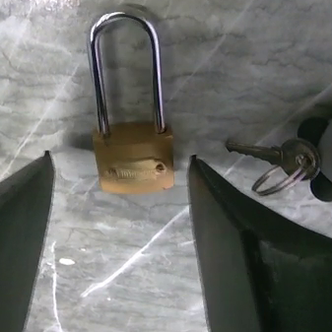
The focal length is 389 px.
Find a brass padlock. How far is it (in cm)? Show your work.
Position in the image: (132, 160)
Endpoints: (97, 106), (162, 97)
Apparent size = sqrt((162 - 97)**2 + (106 - 97)**2) = 66 px
Real size ~ 2.4 cm
Depth = focal length * real size / apparent size = 389 * 2.4 / 66 = 14.1 cm
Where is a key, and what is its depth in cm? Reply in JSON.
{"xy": [256, 150], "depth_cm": 14.4}
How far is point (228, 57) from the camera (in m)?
0.132
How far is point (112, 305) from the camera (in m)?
0.226
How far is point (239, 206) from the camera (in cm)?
9.2
